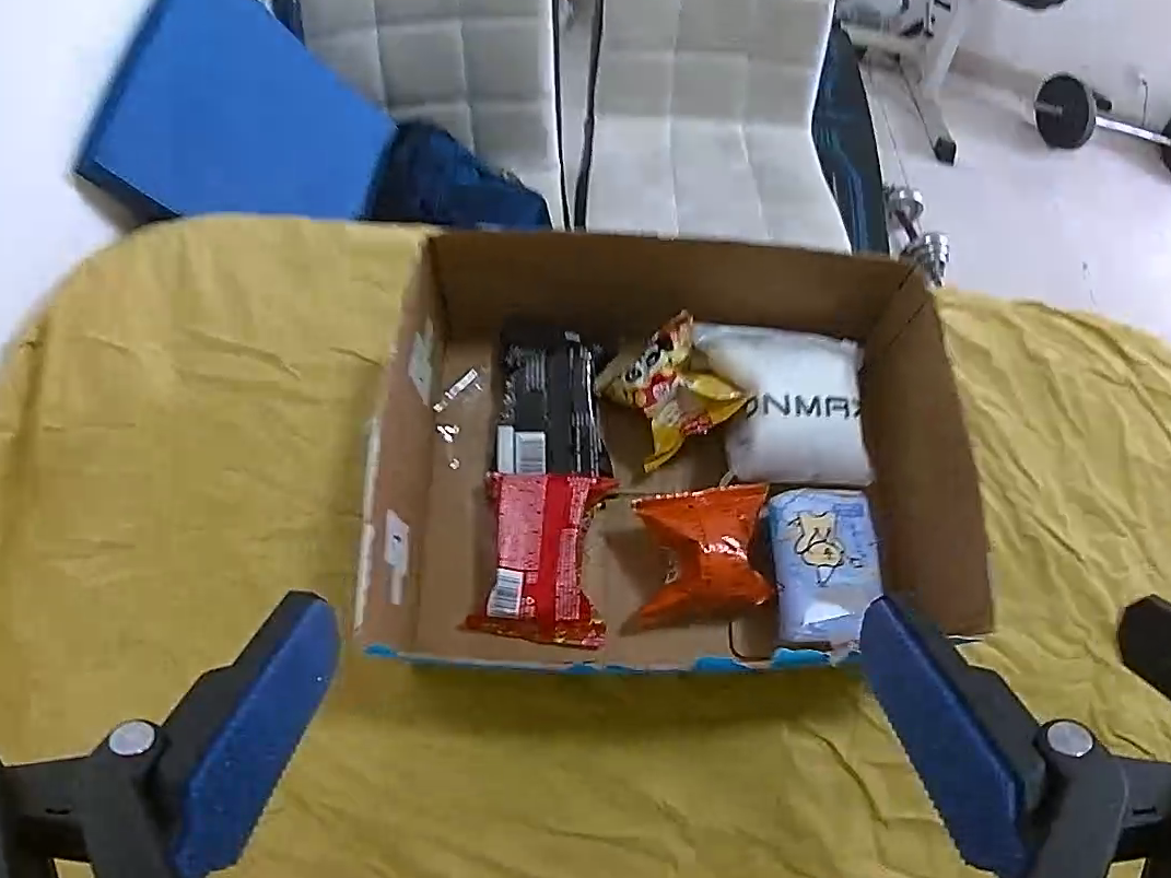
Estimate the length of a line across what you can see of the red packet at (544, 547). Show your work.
Physical size: about 10.3 cm
Edge pixels: (533, 641), (553, 474)
Apparent size = sqrt((553 - 533)^2 + (641 - 474)^2) = 168 px
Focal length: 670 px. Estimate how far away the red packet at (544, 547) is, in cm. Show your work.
Depth = focal length * physical size / apparent size = 670 * 10.3 / 168 = 41.1 cm
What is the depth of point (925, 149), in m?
1.770
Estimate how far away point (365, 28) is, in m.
0.813
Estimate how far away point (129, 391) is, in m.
0.443
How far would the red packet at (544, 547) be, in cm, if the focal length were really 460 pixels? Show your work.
Depth = focal length * physical size / apparent size = 460 * 10.3 / 168 = 28.2 cm
